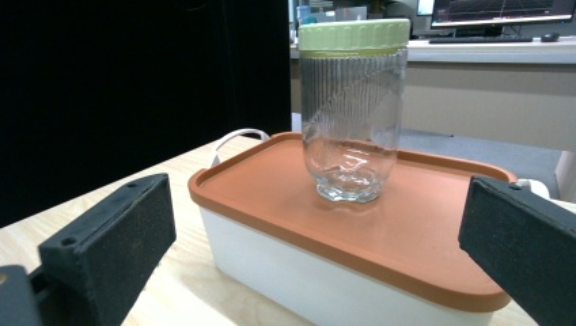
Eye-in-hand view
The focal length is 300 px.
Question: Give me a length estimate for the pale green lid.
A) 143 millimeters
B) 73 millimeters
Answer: B)

